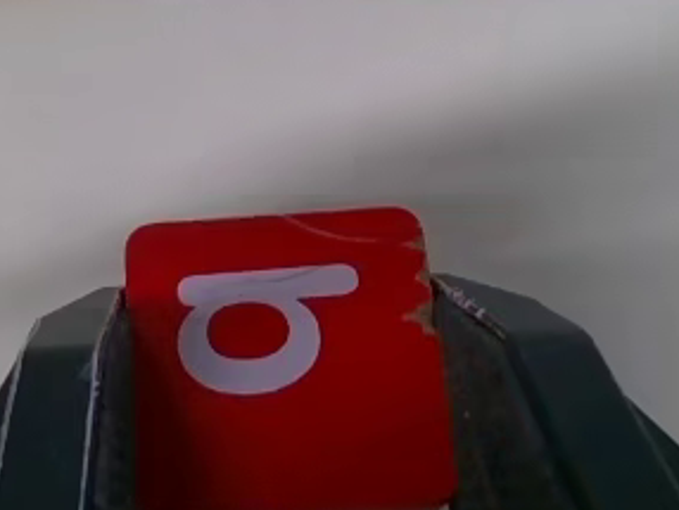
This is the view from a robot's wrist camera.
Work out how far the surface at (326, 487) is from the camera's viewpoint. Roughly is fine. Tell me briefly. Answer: It's 9 centimetres away.
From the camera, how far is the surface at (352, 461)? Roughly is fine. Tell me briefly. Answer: 9 centimetres, roughly.
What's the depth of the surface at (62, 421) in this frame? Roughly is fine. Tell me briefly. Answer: I'd estimate 7 centimetres.
